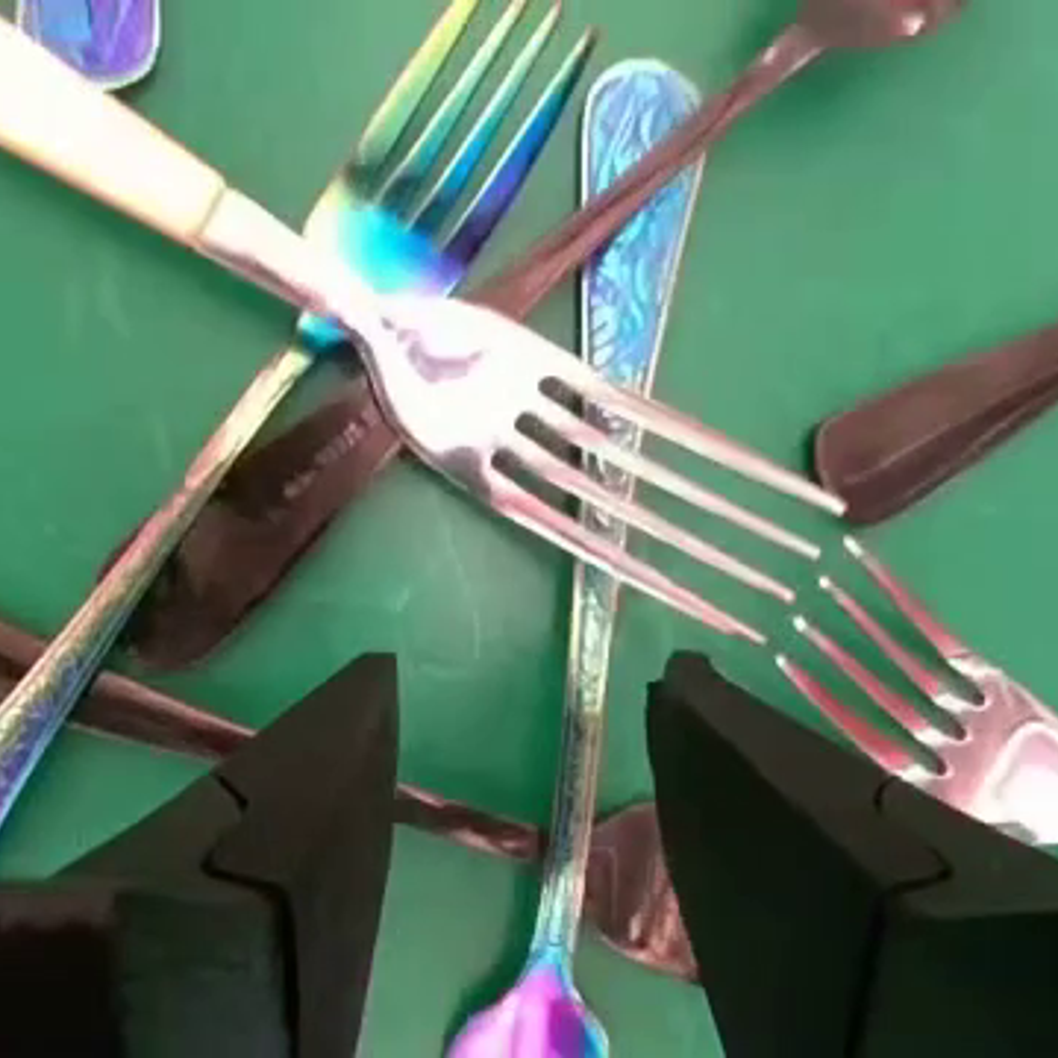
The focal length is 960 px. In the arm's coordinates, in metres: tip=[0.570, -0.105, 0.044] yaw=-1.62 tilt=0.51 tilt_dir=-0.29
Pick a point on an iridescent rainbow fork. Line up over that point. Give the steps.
Iridescent rainbow fork: pixel (145, 553)
Spot straight below the gripper: (466, 685)
Offset right in the image ≈ -0.048 m
Offset up in the image ≈ 0.019 m
Image right, in the arm's axes = (cos(yaw), sin(yaw)) = (cos(-1.62), sin(-1.62)) = (-0.049, -0.999)
Image up, in the arm's axes = (-sin(yaw), cos(yaw)) = (0.999, -0.049)
Move = offset right × image right + offset up × image up = -0.048 × (-0.049, -0.999) + 0.019 × (0.999, -0.049) = (0.021, 0.047) m
Goal = tip + move = (0.570, -0.105) + (0.021, 0.047) = (0.591, -0.058) m
Distance to move = √(0.021² + 0.047²) = 0.051 m
Lined up to begin with (within 0.02 m)? 0.051 ≥ 0.02, so no
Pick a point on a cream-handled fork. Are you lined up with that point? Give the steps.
Cream-handled fork: pixel (451, 371)
Spot straight below the gripper: (466, 685)
Offset right in the image ≈ -0.004 m
Offset up in the image ≈ 0.047 m
Image right, in the arm's axes = (cos(yaw), sin(yaw)) = (cos(-1.62), sin(-1.62)) = (-0.049, -0.999)
Image up, in the arm's axes = (-sin(yaw), cos(yaw)) = (0.999, -0.049)
Move = offset right × image right + offset up × image up = -0.004 × (-0.049, -0.999) + 0.047 × (0.999, -0.049) = (0.047, 0.002) m
Goal = tip + move = (0.570, -0.105) + (0.047, 0.002) = (0.617, -0.103) m
Distance to move = √(0.047² + 0.002²) = 0.047 m
Lined up (within 0.02 m)? 0.047 ≥ 0.02, so no
